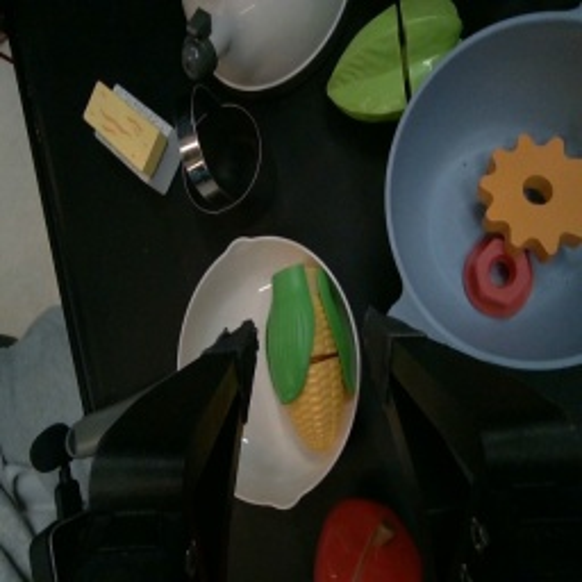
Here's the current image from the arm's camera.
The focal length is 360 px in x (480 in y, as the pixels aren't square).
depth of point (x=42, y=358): 32.8 centimetres
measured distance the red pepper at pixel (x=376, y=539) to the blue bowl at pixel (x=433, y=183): 15.1 centimetres
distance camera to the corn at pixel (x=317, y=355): 19.9 centimetres
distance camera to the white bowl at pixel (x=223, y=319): 24.8 centimetres
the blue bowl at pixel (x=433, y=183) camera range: 21.2 centimetres
